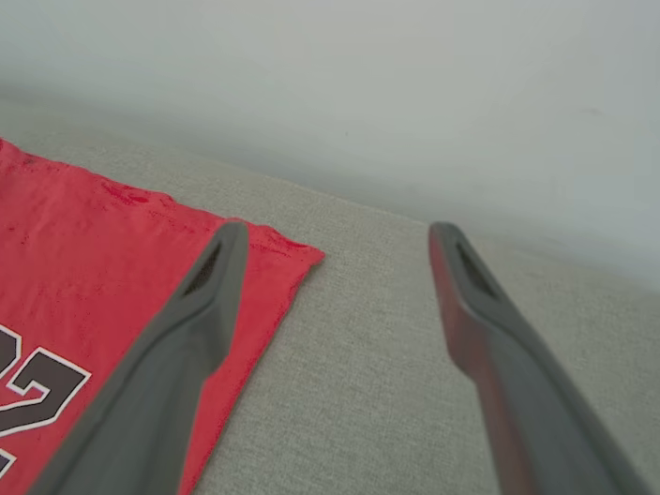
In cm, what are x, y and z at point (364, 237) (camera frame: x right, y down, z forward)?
(2.9, -0.9, 39.6)

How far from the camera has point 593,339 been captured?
347 mm

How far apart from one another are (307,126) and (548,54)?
27.1 centimetres

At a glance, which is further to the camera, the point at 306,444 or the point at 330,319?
the point at 330,319

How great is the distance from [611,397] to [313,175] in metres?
0.41

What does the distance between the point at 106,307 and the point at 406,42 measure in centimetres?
34.7

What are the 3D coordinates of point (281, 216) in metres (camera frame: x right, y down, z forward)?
(-0.044, -0.029, 0.407)

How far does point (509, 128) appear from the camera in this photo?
45.5 centimetres

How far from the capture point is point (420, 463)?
0.931 ft

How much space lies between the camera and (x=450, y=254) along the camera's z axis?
0.315 ft

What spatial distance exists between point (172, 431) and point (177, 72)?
1.851 ft

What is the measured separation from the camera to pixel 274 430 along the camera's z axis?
28.8cm

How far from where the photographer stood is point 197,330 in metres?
0.08

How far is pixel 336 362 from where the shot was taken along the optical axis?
1.044 feet

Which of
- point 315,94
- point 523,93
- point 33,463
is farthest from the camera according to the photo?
point 315,94

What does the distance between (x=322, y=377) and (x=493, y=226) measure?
13.49 inches

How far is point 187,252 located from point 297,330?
0.11 m

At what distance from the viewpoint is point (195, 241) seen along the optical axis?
0.37 meters

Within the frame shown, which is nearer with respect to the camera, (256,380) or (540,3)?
(256,380)

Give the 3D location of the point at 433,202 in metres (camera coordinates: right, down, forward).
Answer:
(0.128, -0.057, 0.565)

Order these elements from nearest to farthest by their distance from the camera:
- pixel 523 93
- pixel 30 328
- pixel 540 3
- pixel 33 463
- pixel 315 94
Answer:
pixel 33 463 → pixel 30 328 → pixel 540 3 → pixel 523 93 → pixel 315 94

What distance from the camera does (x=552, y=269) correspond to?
394 mm

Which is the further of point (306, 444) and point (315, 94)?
point (315, 94)
